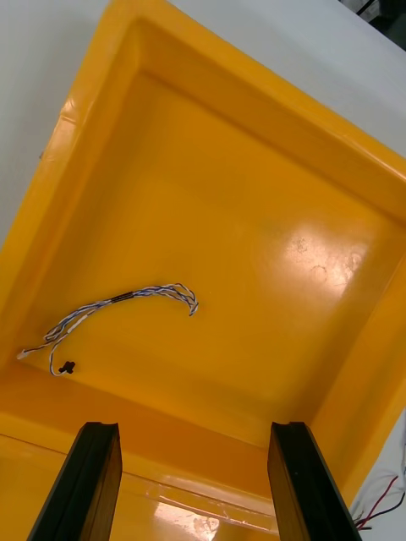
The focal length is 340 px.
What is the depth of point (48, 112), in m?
0.26
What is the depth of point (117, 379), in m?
0.30
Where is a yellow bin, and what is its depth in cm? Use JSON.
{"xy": [293, 245], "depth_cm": 31.4}
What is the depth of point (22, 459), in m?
0.24
